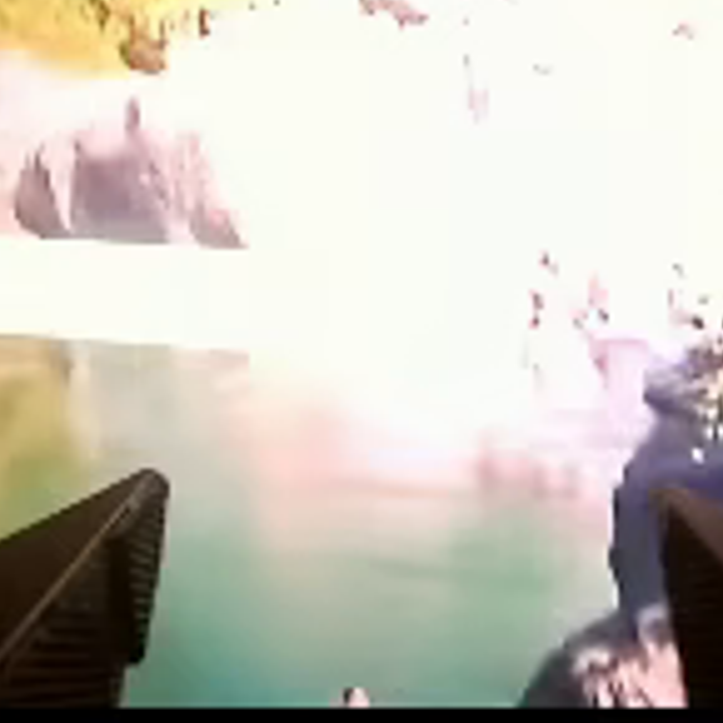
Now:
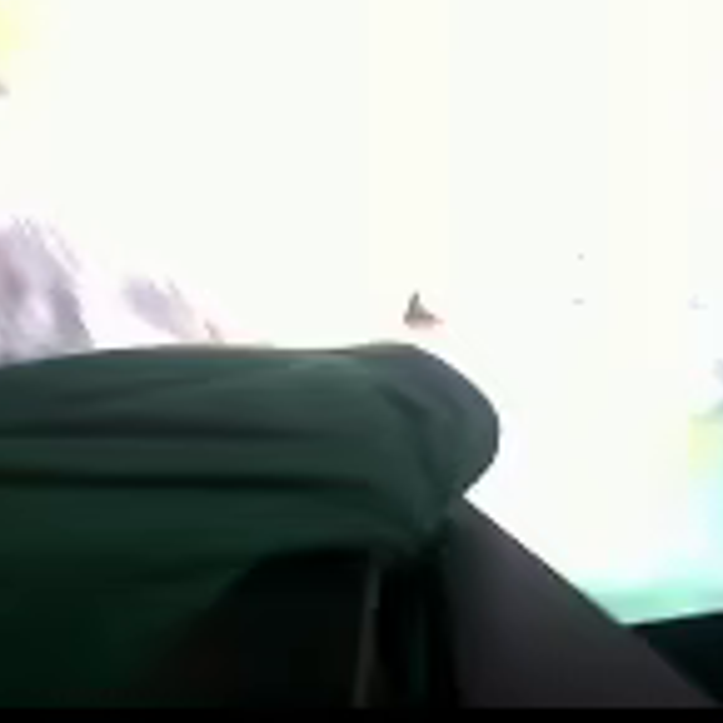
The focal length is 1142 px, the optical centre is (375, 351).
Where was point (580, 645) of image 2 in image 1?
on the gripper
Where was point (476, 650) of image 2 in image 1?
on the gripper
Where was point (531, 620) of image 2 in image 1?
on the gripper
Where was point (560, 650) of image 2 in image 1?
on the gripper
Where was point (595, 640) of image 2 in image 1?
on the gripper
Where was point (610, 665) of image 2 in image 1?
on the gripper
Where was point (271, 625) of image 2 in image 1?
on the gripper
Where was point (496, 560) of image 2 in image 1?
on the gripper
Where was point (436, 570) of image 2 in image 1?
on the gripper
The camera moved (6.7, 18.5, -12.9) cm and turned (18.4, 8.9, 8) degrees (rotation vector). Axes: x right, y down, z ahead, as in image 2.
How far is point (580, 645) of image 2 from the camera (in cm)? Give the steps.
In image 1: it moves with the camera, so can't triangulate
Estimated depth ≈ 10.9 cm
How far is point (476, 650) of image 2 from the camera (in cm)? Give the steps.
In image 1: it moves with the camera, so can't triangulate
Estimated depth ≈ 11.7 cm
